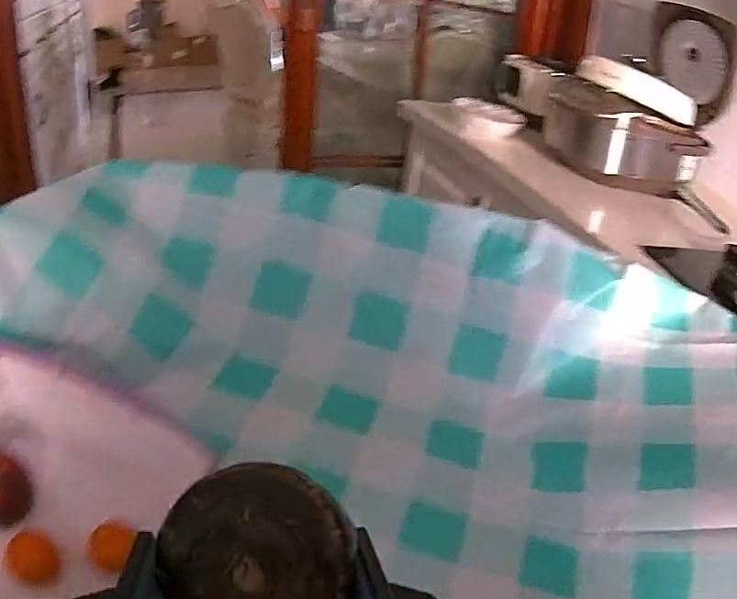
between the spot at 371,5 and the spot at 20,39 which is further from camera -> The spot at 371,5
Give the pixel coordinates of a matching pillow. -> The camera can't see the matching pillow from here.
Could you estimate how far the spot at 145,313 is from the camera? -> 0.532 m
Can you see the checked table? -> Yes
